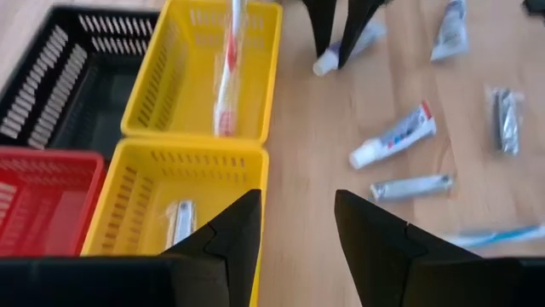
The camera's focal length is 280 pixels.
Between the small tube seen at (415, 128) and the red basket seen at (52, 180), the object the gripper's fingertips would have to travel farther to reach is the red basket.
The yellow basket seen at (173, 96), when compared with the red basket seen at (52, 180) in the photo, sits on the right.
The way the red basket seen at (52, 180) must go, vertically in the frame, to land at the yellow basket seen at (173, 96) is up.
